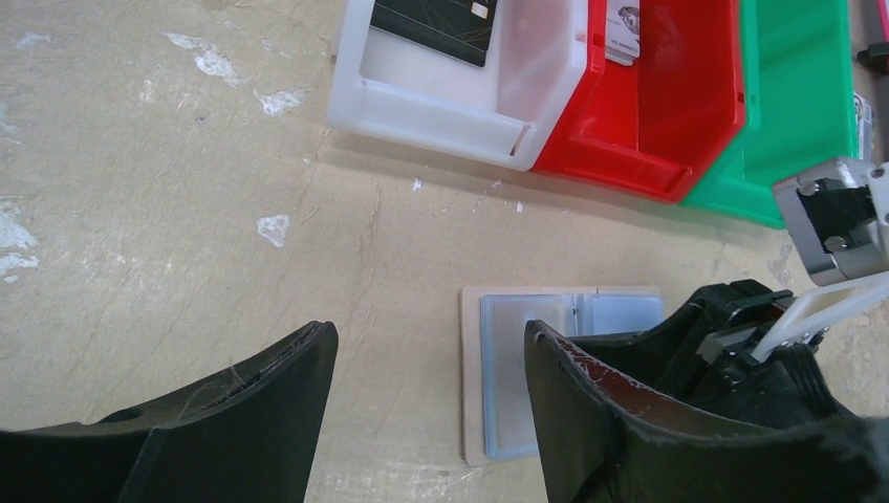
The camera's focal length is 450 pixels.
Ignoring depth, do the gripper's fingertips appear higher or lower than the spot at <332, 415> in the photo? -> higher
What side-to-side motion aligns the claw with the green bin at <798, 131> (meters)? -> right 0.28 meters
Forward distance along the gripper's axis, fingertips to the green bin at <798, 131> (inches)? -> approximately 9 inches
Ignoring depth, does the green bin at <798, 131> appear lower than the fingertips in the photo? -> no
